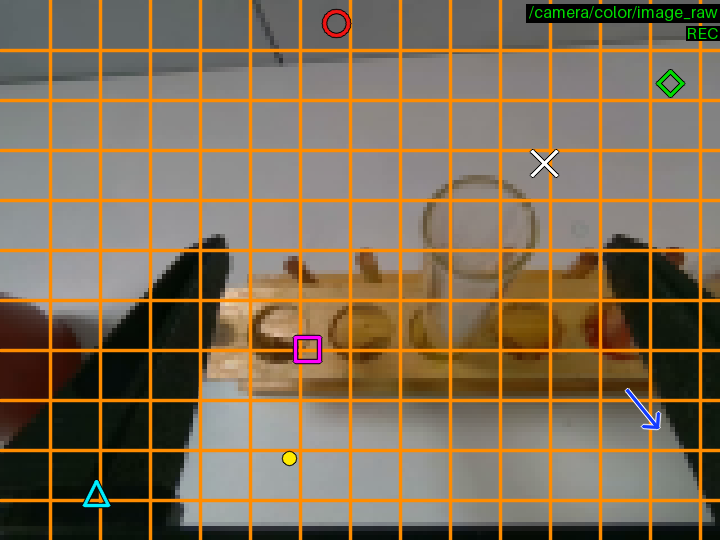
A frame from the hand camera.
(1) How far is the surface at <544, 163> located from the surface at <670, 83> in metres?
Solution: About 0.099 m, straight-line.
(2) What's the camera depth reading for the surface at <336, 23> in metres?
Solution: It's roughly 0.306 m from the lens.
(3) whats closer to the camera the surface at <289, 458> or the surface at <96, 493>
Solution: The nearer one is the surface at <96, 493>.
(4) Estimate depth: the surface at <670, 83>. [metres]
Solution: 0.294 m or so.
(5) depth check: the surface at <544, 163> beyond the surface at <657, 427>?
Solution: Yep
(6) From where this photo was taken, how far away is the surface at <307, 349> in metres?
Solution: I'd say 0.184 m.
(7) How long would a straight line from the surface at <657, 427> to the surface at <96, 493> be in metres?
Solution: It comes to 0.253 m.
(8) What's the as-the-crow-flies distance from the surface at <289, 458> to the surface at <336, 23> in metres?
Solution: Straight line: 0.261 m.
